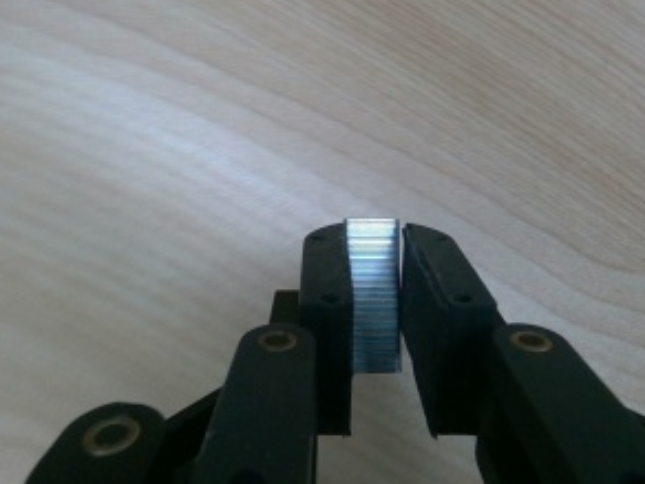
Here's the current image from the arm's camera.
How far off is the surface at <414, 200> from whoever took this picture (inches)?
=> Maybe 5.2 inches.
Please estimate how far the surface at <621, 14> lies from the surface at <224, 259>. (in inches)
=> Around 5.5 inches.
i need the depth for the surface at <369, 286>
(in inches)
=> 4.1 inches.
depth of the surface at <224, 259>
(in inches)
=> 5.1 inches.
